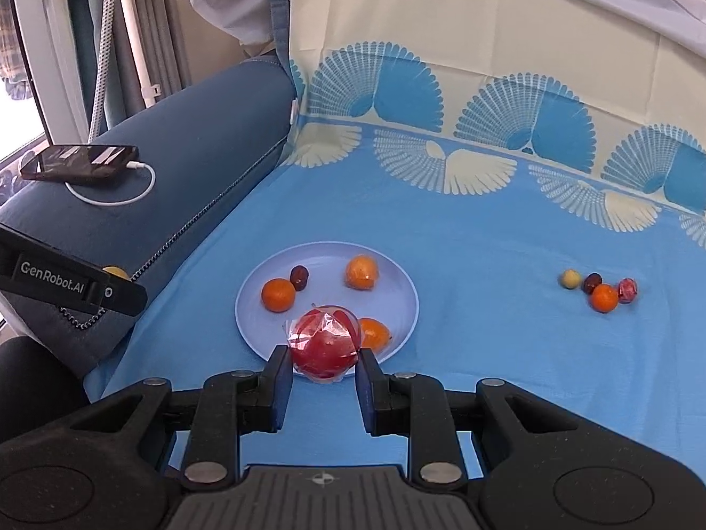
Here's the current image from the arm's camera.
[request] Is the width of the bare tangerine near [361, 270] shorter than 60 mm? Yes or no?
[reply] Yes
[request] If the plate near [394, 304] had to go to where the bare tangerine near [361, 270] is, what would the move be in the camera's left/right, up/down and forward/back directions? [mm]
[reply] Left 37 mm, then up 38 mm, then forward 15 mm
